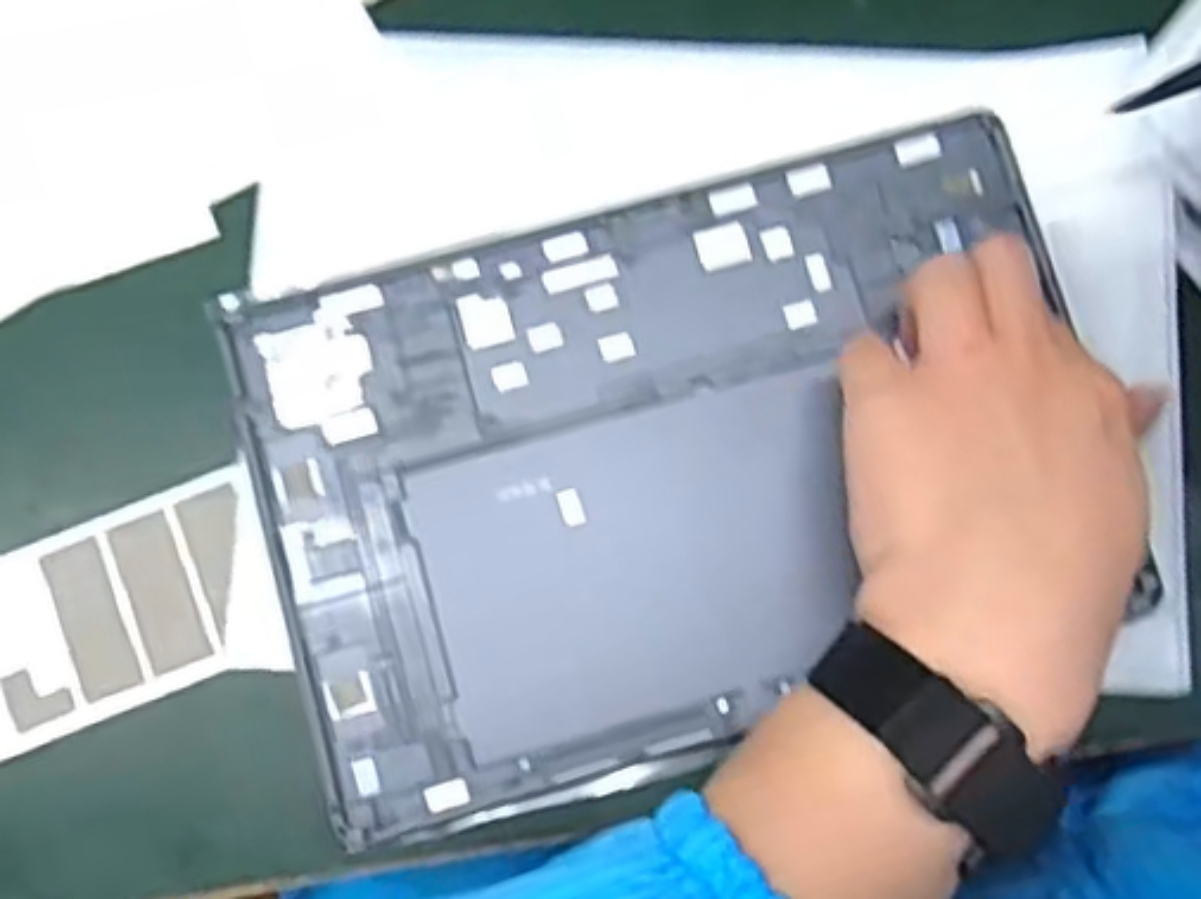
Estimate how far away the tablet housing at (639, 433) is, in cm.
41.4
